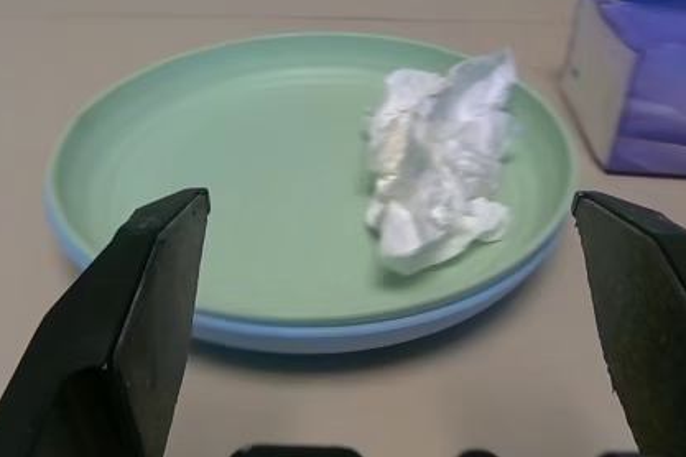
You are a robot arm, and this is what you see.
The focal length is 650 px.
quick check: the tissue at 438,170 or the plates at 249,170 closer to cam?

the tissue

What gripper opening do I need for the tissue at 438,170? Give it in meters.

0.05 m

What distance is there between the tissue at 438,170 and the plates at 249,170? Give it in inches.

3 in

